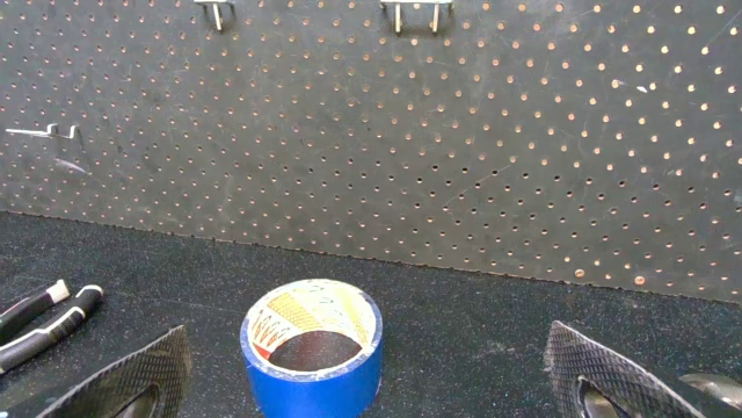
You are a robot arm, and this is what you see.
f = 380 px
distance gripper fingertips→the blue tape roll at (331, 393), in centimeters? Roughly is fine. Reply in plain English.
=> Straight-line range from the fingertips to the blue tape roll at (331, 393): 15 centimeters.
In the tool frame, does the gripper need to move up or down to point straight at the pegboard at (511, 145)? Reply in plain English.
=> In the end effector's frame, the vertical direction toward the pegboard at (511, 145) is down.
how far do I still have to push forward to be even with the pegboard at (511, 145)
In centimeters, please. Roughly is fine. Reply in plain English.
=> The forward distance from the fingertips along the gripper's pointing direction to the pegboard at (511, 145) is 24 centimeters.
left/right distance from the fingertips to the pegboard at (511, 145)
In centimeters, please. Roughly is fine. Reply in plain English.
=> The left-right offset of the pegboard at (511, 145) with respect to the end effector is 12 centimeters to the right.
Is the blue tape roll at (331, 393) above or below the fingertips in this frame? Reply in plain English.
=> The blue tape roll at (331, 393) appears below the fingertips in the frame.
